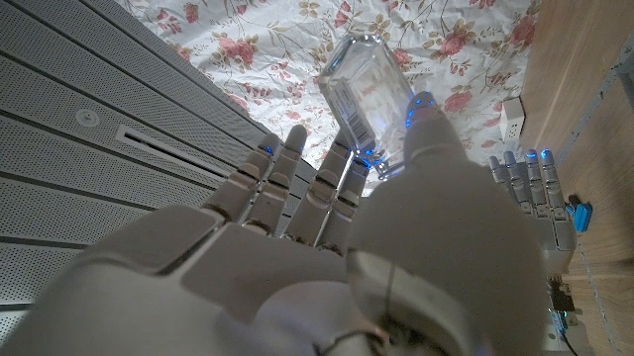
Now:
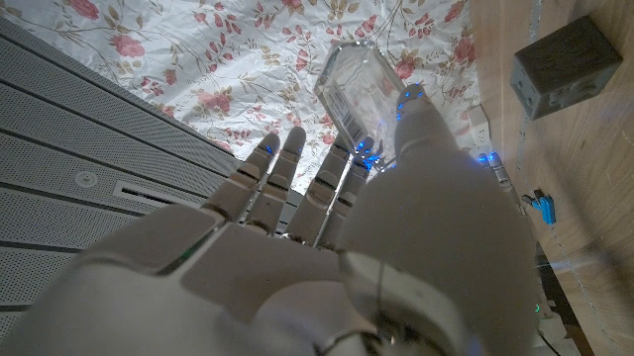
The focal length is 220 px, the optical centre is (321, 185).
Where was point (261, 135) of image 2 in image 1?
[281, 98]
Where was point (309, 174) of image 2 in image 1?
[323, 146]
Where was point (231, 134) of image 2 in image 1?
[249, 91]
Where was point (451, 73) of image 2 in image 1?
[501, 56]
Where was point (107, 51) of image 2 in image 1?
out of view
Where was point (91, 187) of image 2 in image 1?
[93, 127]
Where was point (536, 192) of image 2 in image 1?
[571, 197]
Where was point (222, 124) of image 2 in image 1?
[241, 77]
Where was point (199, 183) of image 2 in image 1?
[204, 139]
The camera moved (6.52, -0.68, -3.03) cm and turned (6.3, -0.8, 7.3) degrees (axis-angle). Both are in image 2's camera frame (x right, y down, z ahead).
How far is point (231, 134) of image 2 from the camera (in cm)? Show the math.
Match in image 1: (249, 91)
Lens distortion: small, but non-square pixels can throw off triangulation
Depth by eye: about 77.3 cm
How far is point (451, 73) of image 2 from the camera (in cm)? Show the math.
Match in image 1: (501, 56)
Lens distortion: small, but non-square pixels can throw off triangulation
Depth by eye: about 63.4 cm
